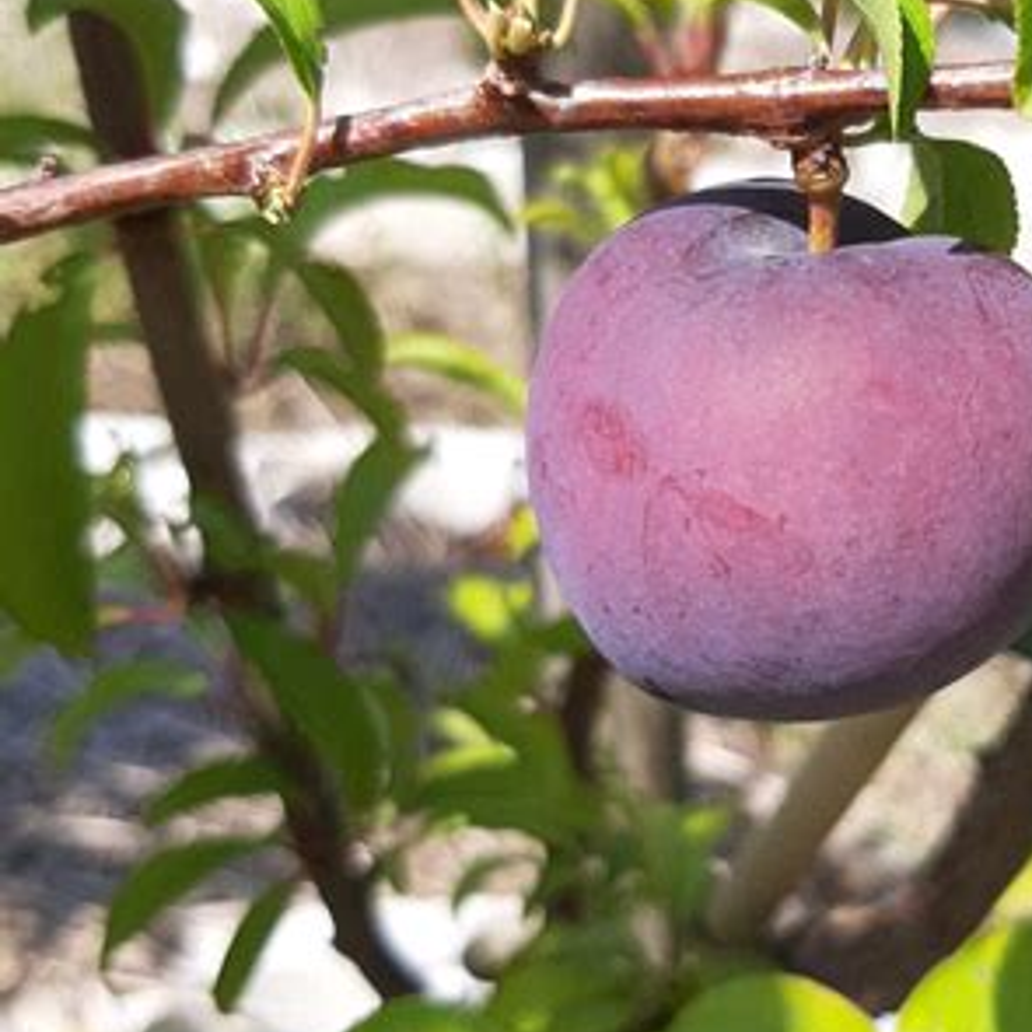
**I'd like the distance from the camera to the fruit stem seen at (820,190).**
311 millimetres

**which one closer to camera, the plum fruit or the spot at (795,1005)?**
the plum fruit

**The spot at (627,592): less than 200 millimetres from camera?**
nope

